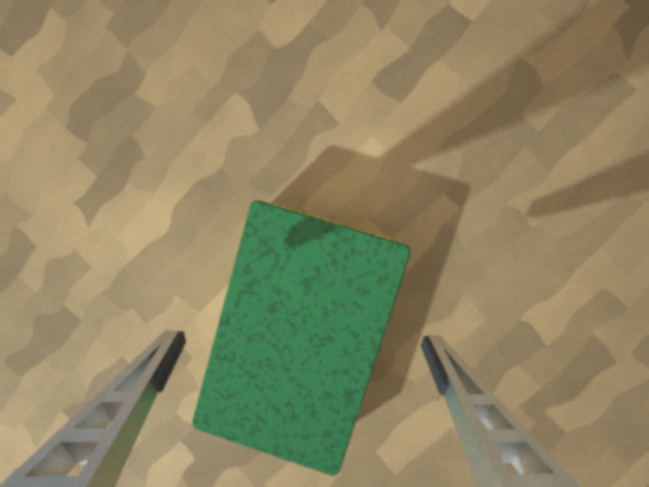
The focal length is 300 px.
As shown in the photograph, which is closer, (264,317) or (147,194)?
(264,317)

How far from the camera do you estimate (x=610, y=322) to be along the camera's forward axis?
15.2cm

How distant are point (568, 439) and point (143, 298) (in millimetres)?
242

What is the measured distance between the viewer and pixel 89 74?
16.3 cm

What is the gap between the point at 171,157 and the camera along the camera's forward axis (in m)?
0.16

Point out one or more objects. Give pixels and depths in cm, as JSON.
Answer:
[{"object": "sponge", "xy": [299, 335], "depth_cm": 13.6}]

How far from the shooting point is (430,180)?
0.15 metres

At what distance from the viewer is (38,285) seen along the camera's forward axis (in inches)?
6.89

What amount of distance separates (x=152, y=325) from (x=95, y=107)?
12.4 cm

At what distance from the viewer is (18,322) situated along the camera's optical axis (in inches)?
7.01

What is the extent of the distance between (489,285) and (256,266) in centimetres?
11.8

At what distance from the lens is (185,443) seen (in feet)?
0.58

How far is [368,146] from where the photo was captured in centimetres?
15.4

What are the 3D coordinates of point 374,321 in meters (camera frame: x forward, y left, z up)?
(0.132, -0.022, -0.034)

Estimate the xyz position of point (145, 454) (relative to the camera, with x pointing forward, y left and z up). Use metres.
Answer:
(0.178, 0.106, -0.125)

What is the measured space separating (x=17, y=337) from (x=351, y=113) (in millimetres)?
233

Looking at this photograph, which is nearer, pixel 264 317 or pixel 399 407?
pixel 264 317
